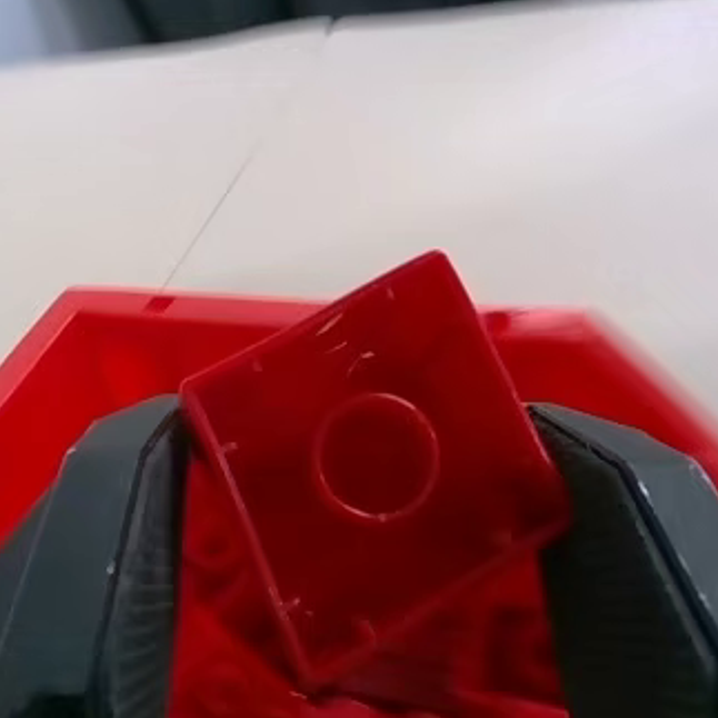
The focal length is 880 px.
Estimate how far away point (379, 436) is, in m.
0.093
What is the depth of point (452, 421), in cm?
9.2
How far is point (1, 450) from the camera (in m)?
0.223
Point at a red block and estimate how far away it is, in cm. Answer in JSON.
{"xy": [374, 450], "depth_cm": 9.3}
